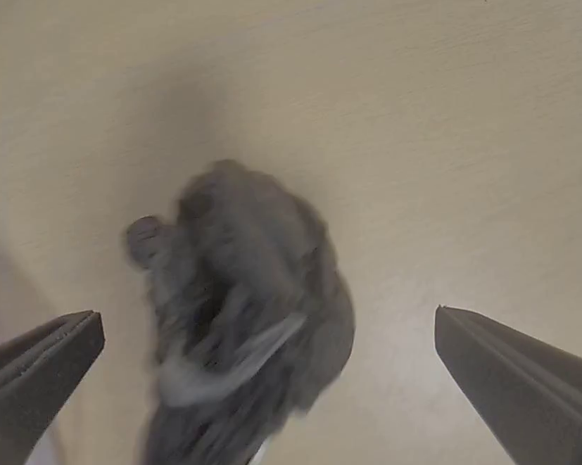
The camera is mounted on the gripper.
Input: From the camera, how far is pixel (x=433, y=275) in centimeters?
Output: About 23.4 cm.
Input: Is pixel (x=429, y=411) more in the foreground than pixel (x=136, y=77)? (Y/N)
Output: Y
Input: Depth to pixel (x=137, y=444), please. (in centimeters)
Output: About 25.6 cm.
Input: What distance separates pixel (x=445, y=200) from the camera in centimeters?
Output: That's 23.5 cm.
Input: How distant is pixel (x=433, y=275) from pixel (x=445, y=200) in centimeters?
Output: It's about 5.0 cm.
